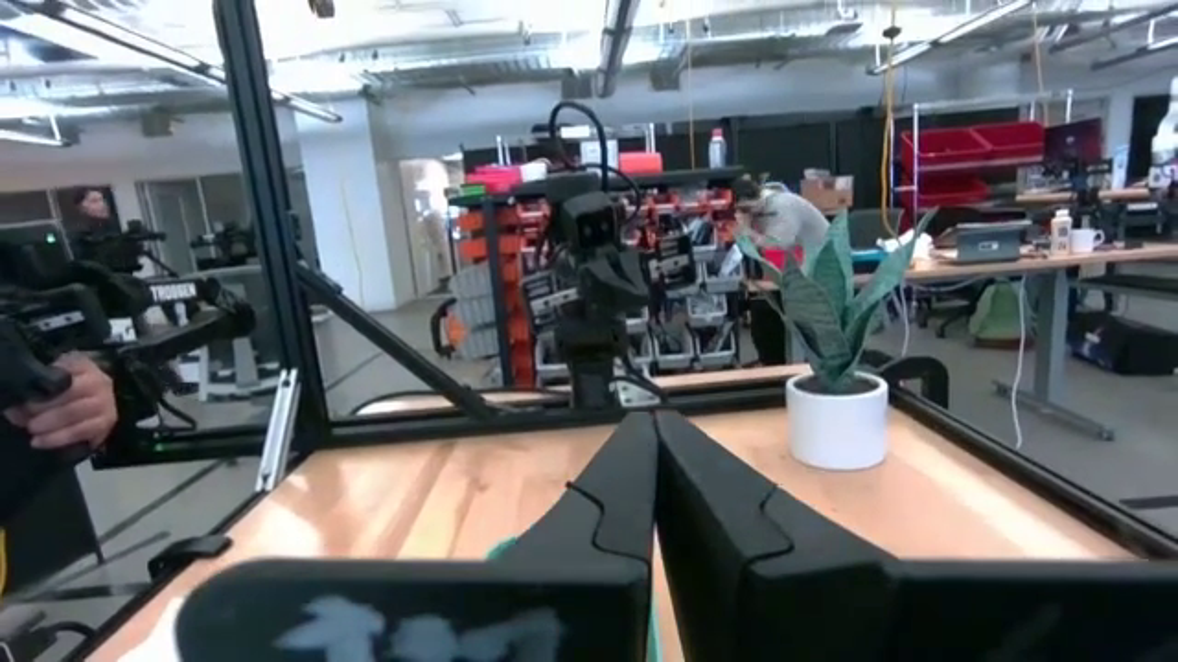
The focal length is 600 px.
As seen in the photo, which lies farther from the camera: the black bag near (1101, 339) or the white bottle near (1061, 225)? the black bag
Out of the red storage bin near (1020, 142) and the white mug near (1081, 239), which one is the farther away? the red storage bin
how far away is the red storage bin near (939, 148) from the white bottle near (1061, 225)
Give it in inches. 62.4 in
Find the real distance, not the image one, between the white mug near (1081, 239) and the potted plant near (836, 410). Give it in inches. 96.6 in
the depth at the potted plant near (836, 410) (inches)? 22.2 in
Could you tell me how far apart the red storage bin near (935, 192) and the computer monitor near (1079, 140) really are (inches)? 30.9 in
